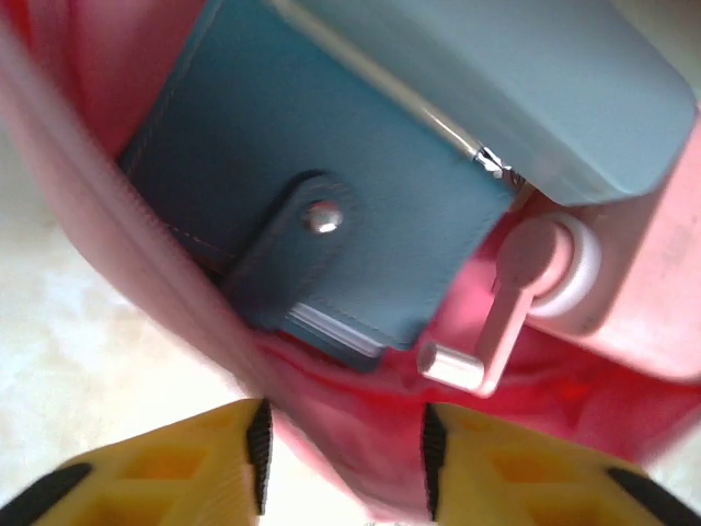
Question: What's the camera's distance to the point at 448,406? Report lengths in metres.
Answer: 0.087 metres

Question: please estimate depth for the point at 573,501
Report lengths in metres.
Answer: 0.058 metres

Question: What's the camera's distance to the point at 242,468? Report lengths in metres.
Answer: 0.073 metres

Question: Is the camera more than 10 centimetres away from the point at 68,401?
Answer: Yep

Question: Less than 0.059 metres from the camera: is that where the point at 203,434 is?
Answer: Nope

